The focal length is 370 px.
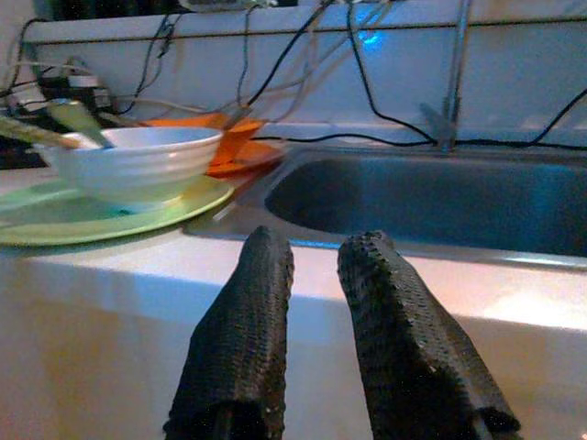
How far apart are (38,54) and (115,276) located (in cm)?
81.4

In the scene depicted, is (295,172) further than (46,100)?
No

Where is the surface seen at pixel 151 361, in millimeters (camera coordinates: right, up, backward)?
(-109, -110, -279)

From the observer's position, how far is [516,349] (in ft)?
0.629

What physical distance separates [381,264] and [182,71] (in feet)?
2.434

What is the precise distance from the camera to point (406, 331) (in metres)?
0.063

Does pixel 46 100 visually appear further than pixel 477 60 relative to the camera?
Yes

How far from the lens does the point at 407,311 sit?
0.215 feet

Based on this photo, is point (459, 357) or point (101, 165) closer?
point (459, 357)

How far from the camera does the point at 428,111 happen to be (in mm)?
587

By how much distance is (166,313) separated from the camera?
0.800ft

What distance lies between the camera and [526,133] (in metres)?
0.611

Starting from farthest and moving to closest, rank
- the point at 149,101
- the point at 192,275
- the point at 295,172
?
the point at 149,101
the point at 295,172
the point at 192,275

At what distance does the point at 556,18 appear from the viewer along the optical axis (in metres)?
0.533

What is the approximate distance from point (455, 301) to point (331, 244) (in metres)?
0.094

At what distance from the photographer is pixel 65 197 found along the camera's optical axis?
371 millimetres

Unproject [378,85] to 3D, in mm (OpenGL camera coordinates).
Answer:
(145, 228, -634)

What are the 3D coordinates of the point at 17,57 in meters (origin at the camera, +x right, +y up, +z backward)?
(-0.582, 0.337, -0.768)

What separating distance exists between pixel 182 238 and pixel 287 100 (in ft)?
1.544

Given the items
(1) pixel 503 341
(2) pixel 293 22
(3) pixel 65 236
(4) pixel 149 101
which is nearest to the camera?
(1) pixel 503 341

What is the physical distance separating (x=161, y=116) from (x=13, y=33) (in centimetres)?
35.1

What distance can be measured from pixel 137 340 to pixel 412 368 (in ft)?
0.852

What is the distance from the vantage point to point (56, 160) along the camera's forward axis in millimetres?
284
